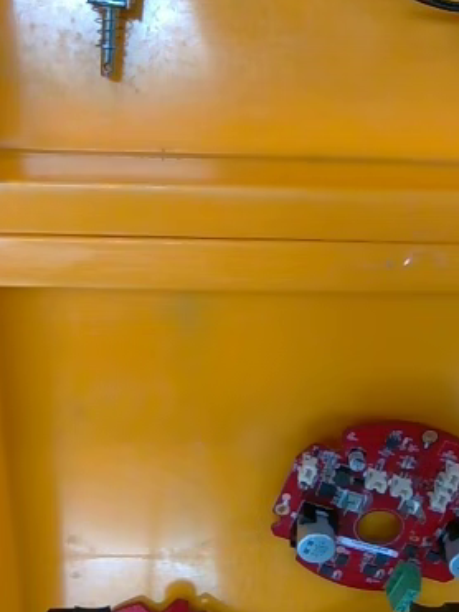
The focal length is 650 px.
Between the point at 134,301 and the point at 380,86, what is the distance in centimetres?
12.2

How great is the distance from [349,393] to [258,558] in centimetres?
8.7

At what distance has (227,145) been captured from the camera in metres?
0.240

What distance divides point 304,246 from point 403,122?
0.274ft

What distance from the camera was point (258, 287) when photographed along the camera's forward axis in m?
0.188

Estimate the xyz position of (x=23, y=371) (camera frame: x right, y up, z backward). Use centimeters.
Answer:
(-8.2, -2.7, -26.5)

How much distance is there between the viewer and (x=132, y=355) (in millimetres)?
261

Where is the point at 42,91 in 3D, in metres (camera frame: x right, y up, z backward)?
(-0.067, 0.077, -0.237)

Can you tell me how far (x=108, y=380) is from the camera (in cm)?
26.5

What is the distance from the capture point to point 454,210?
0.592 feet

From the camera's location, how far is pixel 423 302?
252 mm

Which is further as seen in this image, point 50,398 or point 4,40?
point 50,398

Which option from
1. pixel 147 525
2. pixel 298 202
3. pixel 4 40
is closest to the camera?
pixel 298 202

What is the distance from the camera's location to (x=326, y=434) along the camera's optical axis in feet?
0.881

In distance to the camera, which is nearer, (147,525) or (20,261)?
(20,261)

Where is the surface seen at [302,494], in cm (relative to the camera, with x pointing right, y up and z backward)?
(3.0, -7.8, -26.5)

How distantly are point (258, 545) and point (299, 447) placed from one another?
1.99 inches

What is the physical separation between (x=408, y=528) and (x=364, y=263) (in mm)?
140

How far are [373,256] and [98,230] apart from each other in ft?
0.257

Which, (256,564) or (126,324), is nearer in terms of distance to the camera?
(126,324)

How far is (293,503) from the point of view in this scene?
268 mm

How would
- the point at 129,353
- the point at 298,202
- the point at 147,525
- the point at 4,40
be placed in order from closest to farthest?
the point at 298,202 → the point at 4,40 → the point at 129,353 → the point at 147,525

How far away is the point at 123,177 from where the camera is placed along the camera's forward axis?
19.9 cm
